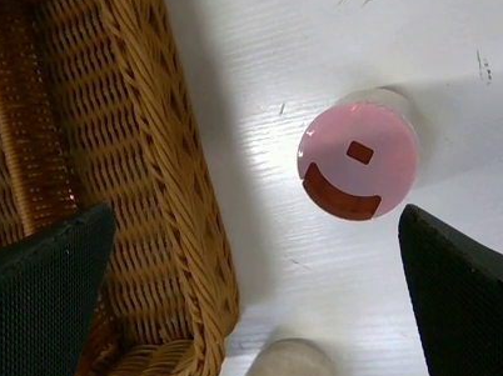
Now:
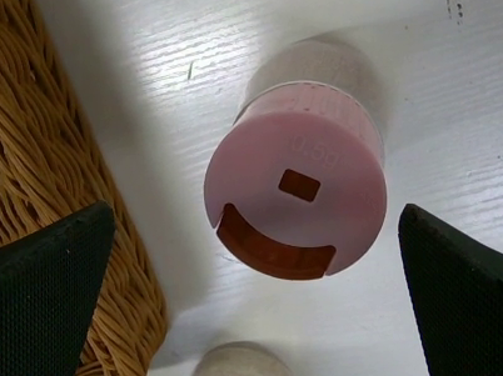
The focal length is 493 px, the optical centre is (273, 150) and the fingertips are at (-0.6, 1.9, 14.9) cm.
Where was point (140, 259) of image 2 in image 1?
[225, 252]
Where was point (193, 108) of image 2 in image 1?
[281, 136]
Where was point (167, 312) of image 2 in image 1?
[239, 304]
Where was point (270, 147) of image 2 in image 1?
[343, 126]
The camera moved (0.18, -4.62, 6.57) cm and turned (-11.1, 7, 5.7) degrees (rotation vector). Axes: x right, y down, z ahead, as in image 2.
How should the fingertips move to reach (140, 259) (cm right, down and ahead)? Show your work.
In image 1: (225, 252)
Lens distortion: small
Corrected for the turn = (225, 252) rotated by (11.1, -7, -5.7) degrees = (171, 163)
Parallax in y = 163 - 259 = -96 px
Pixels from centre = 163 - 150 = 13 px
Depth = (focal length × move down - pixels from centre × move ahead) / parallax = (493 × (-4.62) - 13 × 6.57) / (-96) = (-2277.66 - 85.41) / (-96) = -2363.07 / (-96) = 24.6 cm
Right of the camera = (x - centre x) × depth / focal length = (140 - 273) × 24.6 / 493 = -6.6 cm
Down from the camera = (y - centre y) × depth / focal length = (259 - 150) × 24.6 / 493 = 5.4 cm
From the fingertips = (right, down, depth) - fingertips = (-6.6, 5.4, 24.6) - (-0.6, 1.9, 14.9) = (-6.0, 3.5, 9.7) cm
Between the fingers? no
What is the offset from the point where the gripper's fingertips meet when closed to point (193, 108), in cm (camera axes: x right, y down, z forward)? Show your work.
In image 1: (281, 136)
Lens distortion: small
Corrected for the turn = (281, 136) rotated by (11.1, -7, -5.7) degrees = (214, 41)
Parallax in y = 41 - 108 = -67 px
Pixels from centre = 41 - 150 = -109 px
Depth = (focal length × move down - pixels from centre × move ahead) / parallax = (493 × (-4.62) - (-109) × 6.57) / (-67) = (-2277.66 - (-716.13)) / (-67) = -1561.53 / (-67) = 23.3 cm
Right of the camera = (x - centre x) × depth / focal length = (193 - 273) × 23.3 / 493 = -3.8 cm
Down from the camera = (y - centre y) × depth / focal length = (108 - 150) × 23.3 / 493 = -2.0 cm
From the fingertips = (right, down, depth) - fingertips = (-3.8, -2.0, 23.3) - (-0.6, 1.9, 14.9) = (-3.2, -3.9, 8.4) cm
Between the fingers? no
